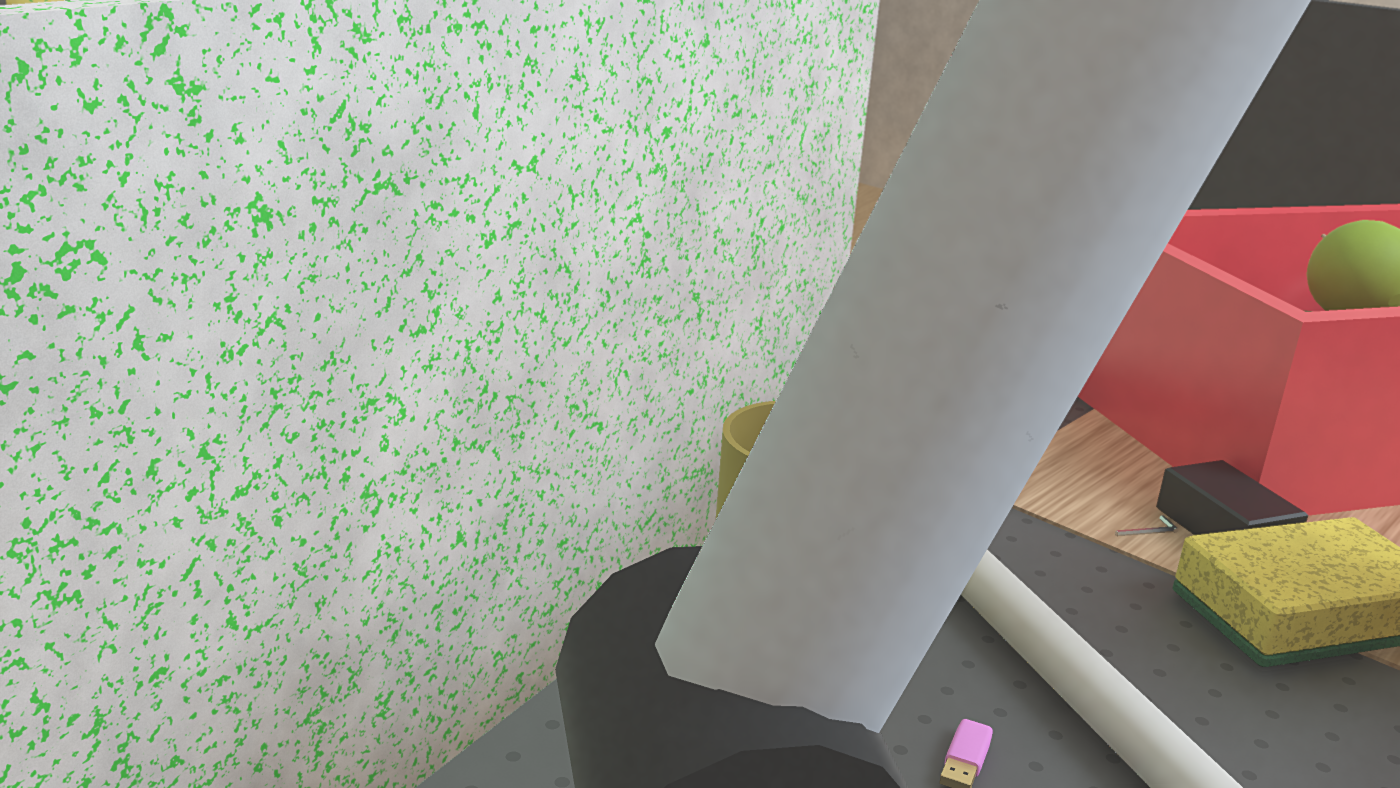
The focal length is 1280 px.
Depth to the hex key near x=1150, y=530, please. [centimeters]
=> 69.5 cm
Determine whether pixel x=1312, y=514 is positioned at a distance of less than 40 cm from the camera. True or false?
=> false
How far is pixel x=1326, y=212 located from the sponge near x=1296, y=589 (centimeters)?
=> 39.3 cm
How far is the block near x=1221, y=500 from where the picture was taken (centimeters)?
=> 67.9 cm
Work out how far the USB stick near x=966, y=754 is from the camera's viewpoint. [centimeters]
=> 51.0 cm
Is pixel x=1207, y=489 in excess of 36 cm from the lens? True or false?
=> true
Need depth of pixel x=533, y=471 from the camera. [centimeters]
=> 82.4 cm
